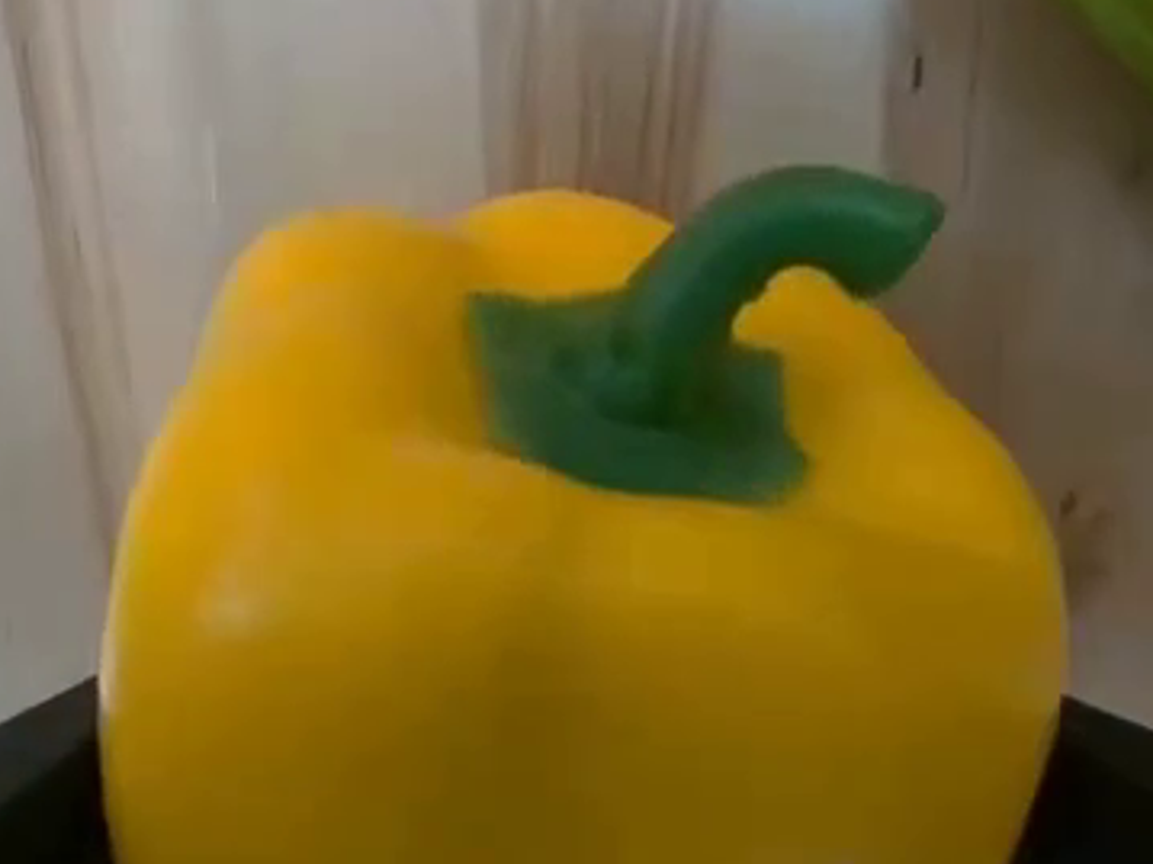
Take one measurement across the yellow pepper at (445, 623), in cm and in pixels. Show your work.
True size ≈ 6.8 cm
Opposite edges: (107, 623), (1064, 623)
Apparent size = 1064 - 107 = 957 px
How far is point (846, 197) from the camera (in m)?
0.066
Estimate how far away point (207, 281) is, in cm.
13.0
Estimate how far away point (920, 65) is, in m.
0.111
